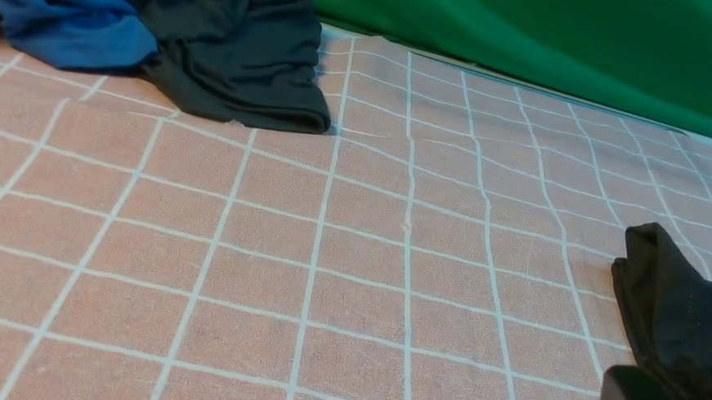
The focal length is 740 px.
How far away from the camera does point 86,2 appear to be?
0.441 meters

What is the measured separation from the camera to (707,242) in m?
0.492

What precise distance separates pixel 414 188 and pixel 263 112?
103mm

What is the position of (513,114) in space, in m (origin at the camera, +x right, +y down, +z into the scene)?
(0.124, -0.067, 0.580)

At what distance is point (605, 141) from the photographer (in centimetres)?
58.7

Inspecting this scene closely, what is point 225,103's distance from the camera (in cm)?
44.9

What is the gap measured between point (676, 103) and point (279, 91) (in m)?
0.376

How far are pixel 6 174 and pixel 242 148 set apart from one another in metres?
0.124

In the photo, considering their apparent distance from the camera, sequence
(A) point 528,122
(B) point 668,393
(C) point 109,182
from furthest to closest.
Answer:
(A) point 528,122
(C) point 109,182
(B) point 668,393

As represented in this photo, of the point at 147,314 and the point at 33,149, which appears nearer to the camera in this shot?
the point at 147,314

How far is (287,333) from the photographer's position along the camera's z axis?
31.3 cm

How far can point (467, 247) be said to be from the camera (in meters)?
0.407

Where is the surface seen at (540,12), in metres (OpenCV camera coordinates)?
(0.153, -0.155, 0.616)

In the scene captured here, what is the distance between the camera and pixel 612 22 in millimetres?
617

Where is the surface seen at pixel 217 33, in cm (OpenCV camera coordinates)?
(-8.9, -10.8, 48.9)

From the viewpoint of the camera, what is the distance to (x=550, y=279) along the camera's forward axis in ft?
1.324

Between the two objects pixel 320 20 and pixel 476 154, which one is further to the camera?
pixel 320 20

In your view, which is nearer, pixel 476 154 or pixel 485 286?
pixel 485 286

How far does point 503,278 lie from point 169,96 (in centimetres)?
22.1

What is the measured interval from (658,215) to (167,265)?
341 mm

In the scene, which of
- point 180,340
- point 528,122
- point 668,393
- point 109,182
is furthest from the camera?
point 528,122

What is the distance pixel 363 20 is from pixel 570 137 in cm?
19.7

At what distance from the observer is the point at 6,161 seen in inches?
14.07
